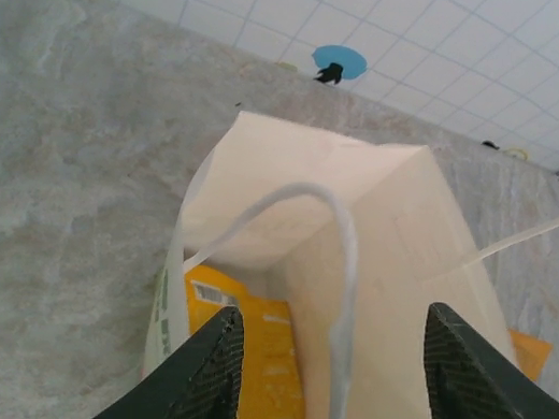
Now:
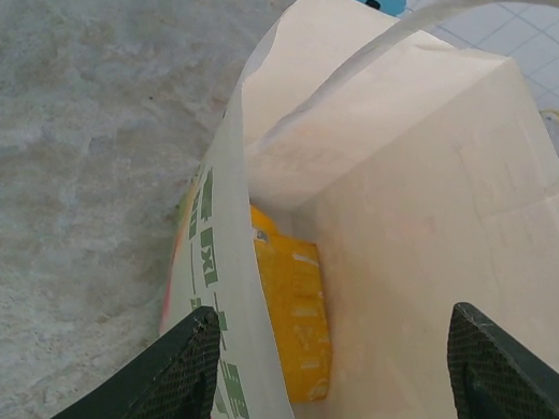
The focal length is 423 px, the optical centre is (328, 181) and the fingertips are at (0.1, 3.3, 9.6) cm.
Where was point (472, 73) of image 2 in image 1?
[394, 160]
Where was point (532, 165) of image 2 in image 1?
[448, 238]
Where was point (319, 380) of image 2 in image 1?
out of view
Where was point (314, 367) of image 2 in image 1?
out of view
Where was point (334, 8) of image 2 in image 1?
[265, 126]
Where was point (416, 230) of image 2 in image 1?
[366, 292]
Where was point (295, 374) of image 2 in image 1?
out of view
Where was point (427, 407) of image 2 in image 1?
out of view
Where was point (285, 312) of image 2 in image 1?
[256, 372]
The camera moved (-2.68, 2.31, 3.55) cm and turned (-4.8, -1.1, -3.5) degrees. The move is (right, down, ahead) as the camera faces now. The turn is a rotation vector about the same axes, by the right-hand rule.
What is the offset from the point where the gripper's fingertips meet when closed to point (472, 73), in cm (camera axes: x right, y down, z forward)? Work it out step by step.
Match in image 1: (394, 160)
Lens distortion: small
With the camera's turn undone = (394, 160) rotated by (4.8, 1.1, 3.5) degrees = (405, 129)
Shift in x = 405 - 472 = -67 px
Pixels from centre = 405 - 328 = 77 px
Depth = (focal length * move right - pixels from centre * move ahead) / shift = (423 * (-2.68) - 77 * 3.55) / (-67) = (-1133.64 - 273.35) / (-67) = -1406.99 / (-67) = 21.0 cm
Right of the camera = (x - centre x) * depth / focal length = (472 - 328) * 21.0 / 423 = 7.1 cm
Down from the camera = (y - centre y) * depth / focal length = (73 - 181) * 21.0 / 423 = -5.4 cm
Offset = (right, down, depth) - fingertips = (7.1, -5.4, 21.0) - (0.1, 3.3, 9.6) = (7.0, -8.7, 11.4) cm
Between the fingers? no
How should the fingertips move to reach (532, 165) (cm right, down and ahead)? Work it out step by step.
Match in image 1: (448, 238)
Lens distortion: small
With the camera's turn undone = (448, 238) rotated by (4.8, 1.1, 3.5) degrees = (453, 210)
Shift in x = 453 - 532 = -79 px
Pixels from centre = 453 - 328 = 125 px
Depth = (focal length * move right - pixels from centre * move ahead) / shift = (423 * (-2.68) - 125 * 3.55) / (-79) = (-1133.64 - 443.75) / (-79) = -1577.39 / (-79) = 20.0 cm
Right of the camera = (x - centre x) * depth / focal length = (532 - 328) * 20.0 / 423 = 9.6 cm
Down from the camera = (y - centre y) * depth / focal length = (165 - 181) * 20.0 / 423 = -0.8 cm
Offset = (right, down, depth) - fingertips = (9.6, -0.8, 20.0) - (0.1, 3.3, 9.6) = (9.5, -4.1, 10.4) cm
Between the fingers? no
